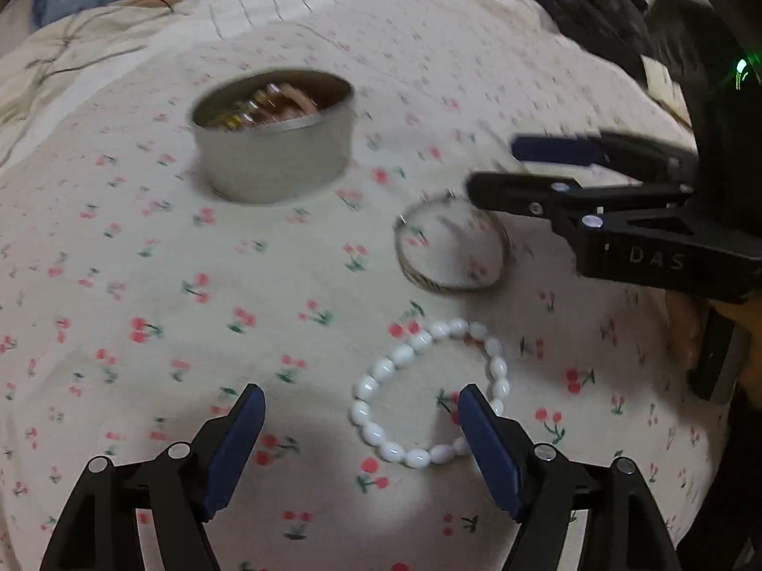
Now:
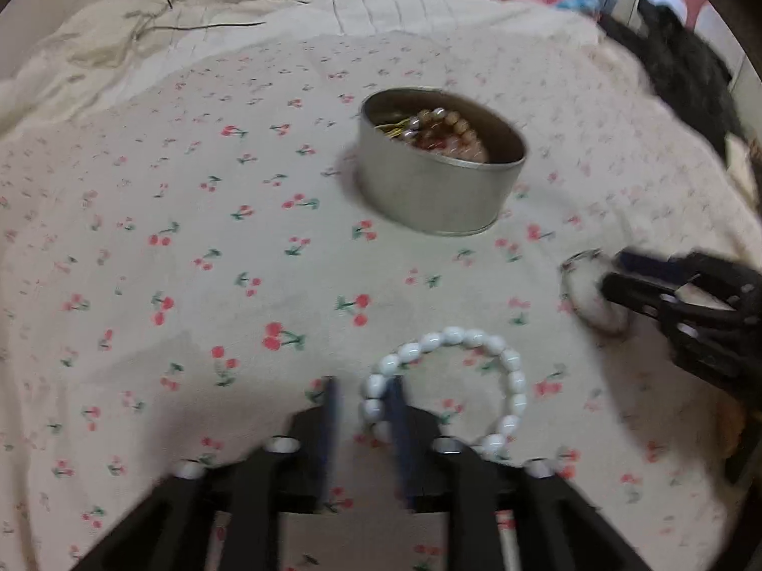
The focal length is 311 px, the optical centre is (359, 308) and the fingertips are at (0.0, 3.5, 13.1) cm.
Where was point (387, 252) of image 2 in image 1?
[222, 231]
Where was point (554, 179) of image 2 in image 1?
[415, 120]
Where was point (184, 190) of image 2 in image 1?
[71, 223]
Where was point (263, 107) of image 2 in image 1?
[136, 129]
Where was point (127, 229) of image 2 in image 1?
[34, 269]
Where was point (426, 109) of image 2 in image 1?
[260, 89]
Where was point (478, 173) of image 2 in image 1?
[301, 133]
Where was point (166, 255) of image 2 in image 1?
[61, 283]
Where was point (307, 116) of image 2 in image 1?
[171, 127]
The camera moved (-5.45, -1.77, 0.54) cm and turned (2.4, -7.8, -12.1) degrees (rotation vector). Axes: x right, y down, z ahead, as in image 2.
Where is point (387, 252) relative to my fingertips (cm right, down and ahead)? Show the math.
Same point in image 1: (222, 231)
Lens distortion: too large to triangulate
Depth by eye ≈ 15.1 cm
Right of the camera = (x - centre x) × depth / focal length = (387 - 359) × 15.1 / 311 = 1.4 cm
Down from the camera = (y - centre y) × depth / focal length = (252 - 308) × 15.1 / 311 = -2.7 cm
Offset = (right, down, depth) - fingertips = (1.4, -2.7, 15.1) - (0.0, 3.5, 13.1) = (1.4, -6.2, 2.0) cm
Between the fingers? no
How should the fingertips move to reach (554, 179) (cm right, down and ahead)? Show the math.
Same point in image 1: (415, 120)
Lens distortion: too large to triangulate
Depth by eye ≈ 18.3 cm
Right of the camera ≈ 14.5 cm
Down from the camera ≈ -9.6 cm
Offset = (right, down, depth) - fingertips = (14.5, -9.6, 18.3) - (0.0, 3.5, 13.1) = (14.5, -13.1, 5.2) cm
Between the fingers? no
